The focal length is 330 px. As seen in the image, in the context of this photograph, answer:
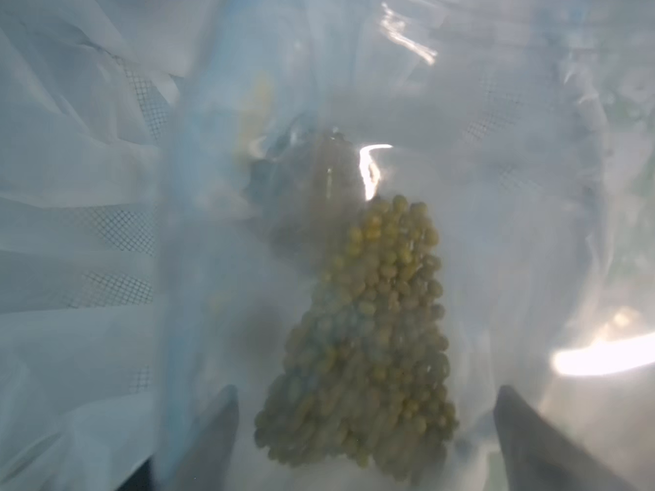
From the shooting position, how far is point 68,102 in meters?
0.147

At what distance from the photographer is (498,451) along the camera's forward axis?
242 millimetres

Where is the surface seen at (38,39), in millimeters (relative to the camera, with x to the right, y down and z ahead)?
(-113, -76, 135)

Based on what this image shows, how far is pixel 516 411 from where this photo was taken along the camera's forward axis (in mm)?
86

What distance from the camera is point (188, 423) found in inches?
6.54

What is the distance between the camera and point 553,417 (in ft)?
0.700

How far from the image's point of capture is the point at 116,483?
0.137 m

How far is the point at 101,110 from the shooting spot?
0.517ft

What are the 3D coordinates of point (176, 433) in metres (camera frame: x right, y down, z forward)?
(-0.070, 0.082, 0.169)

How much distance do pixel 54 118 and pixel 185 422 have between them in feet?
0.447

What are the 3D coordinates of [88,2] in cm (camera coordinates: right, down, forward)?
(-9.9, -9.5, 14.0)

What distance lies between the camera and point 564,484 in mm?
65

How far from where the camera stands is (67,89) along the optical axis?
0.478 feet
